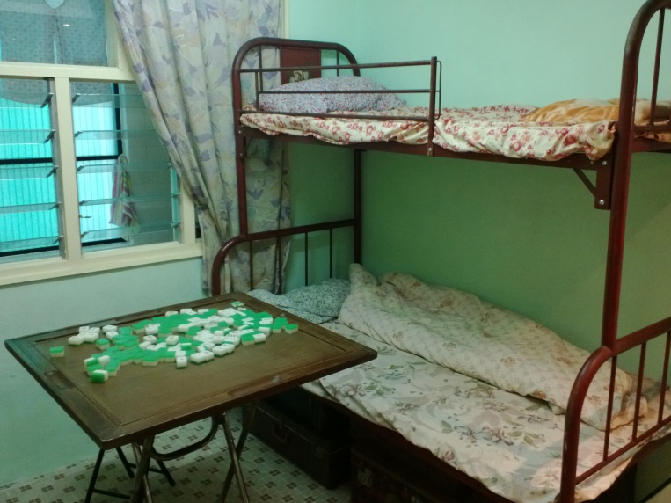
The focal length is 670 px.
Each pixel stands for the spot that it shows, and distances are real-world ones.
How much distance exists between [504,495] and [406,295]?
1.37 metres

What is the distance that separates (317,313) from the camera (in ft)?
9.65

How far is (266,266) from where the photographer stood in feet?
10.3

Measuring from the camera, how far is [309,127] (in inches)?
96.3

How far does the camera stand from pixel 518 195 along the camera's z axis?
2587 millimetres

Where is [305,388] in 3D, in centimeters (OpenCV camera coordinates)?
(-11, 51, 250)

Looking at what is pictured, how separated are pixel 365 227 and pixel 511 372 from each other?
1334 millimetres

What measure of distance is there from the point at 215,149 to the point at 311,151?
1.78 feet

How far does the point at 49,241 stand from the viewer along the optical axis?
266 cm

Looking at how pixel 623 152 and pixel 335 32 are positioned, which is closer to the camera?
pixel 623 152

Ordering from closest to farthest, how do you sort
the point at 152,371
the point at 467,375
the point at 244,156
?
the point at 152,371 → the point at 467,375 → the point at 244,156

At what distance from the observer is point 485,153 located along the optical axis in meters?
1.84

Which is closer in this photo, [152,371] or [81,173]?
[152,371]

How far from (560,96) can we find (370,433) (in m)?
1.39

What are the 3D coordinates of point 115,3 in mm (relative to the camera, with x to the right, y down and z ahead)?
(-812, -920, 2519)

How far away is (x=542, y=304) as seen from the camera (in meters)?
2.56

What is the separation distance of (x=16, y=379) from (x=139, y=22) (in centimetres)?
143

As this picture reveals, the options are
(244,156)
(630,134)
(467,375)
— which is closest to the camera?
(630,134)

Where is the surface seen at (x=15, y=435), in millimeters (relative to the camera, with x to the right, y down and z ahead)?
(-1224, 705, 2622)

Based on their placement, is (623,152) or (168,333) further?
(168,333)

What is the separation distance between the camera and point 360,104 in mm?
2639

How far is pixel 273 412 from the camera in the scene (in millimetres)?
2713

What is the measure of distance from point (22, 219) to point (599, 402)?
220 cm
